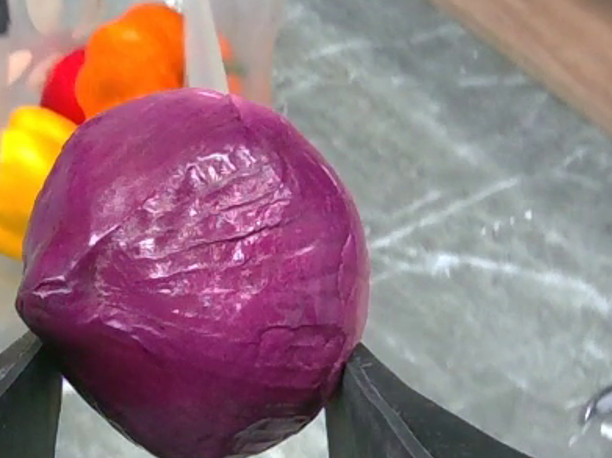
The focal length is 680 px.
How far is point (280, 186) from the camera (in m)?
0.12
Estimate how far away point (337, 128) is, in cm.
43.5
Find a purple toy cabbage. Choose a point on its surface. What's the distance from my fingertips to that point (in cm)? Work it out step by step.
Where the fingertips would meet: pixel (195, 344), depth ≈ 14.9 cm
Purple toy cabbage: pixel (196, 269), depth ≈ 11.2 cm
Forward = object depth − fingertip depth = 11.2 − 14.9 = -3.7 cm
Right of the fingertips ≈ 0.2 cm
Down from the fingertips ≈ -1.7 cm
Total distance = √(forward² + right² + down²) = √((-3.7)² + 0.2² + (-1.7)²) = 4.1 cm
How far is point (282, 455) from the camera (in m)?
0.35
